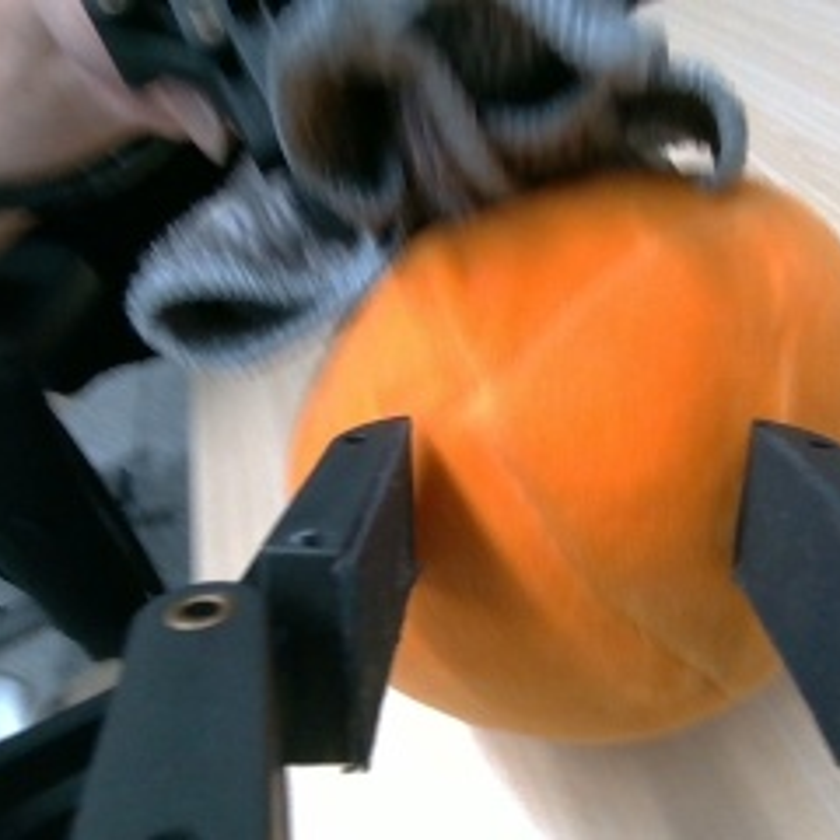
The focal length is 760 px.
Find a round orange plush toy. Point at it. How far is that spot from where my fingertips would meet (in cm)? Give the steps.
Where the fingertips would meet: pixel (564, 464), depth ≈ 11.2 cm
Round orange plush toy: pixel (582, 334), depth ≈ 9.7 cm
Forward = object depth - fingertip depth = 9.7 - 11.2 = -1.5 cm
Right of the fingertips ≈ 0.1 cm
Down from the fingertips ≈ -1.7 cm
Distance = √(forward² + right² + down²) = √((-1.5)² + 0.1² + (-1.7)²) = 2.3 cm
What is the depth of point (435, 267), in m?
0.130
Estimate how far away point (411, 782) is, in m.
0.187
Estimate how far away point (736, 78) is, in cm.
38.4
